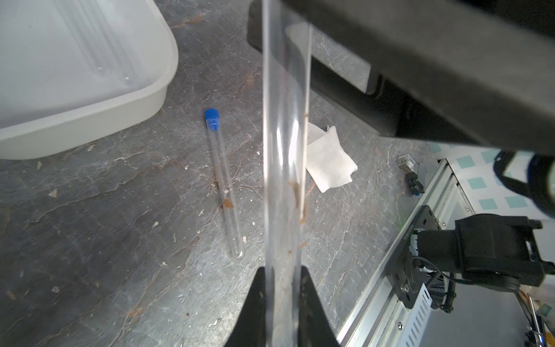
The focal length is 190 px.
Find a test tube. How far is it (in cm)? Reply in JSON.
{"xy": [211, 113], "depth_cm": 22.5}
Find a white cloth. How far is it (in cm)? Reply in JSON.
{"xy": [330, 165], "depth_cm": 29.2}
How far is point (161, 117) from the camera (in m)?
0.21
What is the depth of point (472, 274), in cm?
26.9
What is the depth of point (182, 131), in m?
0.21
